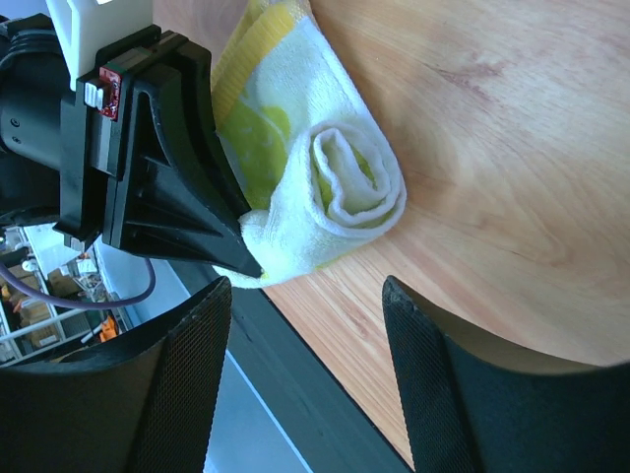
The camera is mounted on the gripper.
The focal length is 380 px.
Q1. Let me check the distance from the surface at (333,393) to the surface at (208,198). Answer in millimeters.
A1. 161 millimeters

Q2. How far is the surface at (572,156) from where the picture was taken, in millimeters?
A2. 114 millimeters

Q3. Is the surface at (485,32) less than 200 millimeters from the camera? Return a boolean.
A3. true

